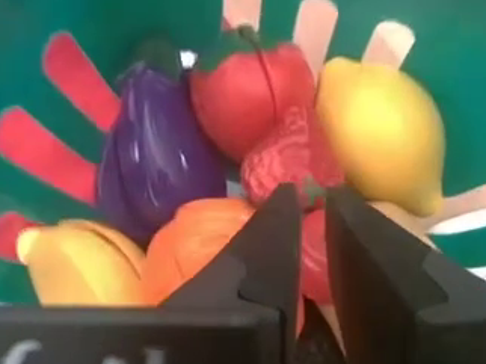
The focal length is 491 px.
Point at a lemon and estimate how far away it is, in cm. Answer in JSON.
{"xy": [382, 139], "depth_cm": 15.1}
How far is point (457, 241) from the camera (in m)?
0.146
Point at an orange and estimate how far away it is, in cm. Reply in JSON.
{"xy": [196, 244], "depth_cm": 12.1}
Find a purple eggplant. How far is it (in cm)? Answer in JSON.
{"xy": [155, 155], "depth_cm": 14.5}
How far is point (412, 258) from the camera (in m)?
0.072
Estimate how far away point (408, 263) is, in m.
0.071
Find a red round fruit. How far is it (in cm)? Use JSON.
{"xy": [251, 94], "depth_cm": 14.8}
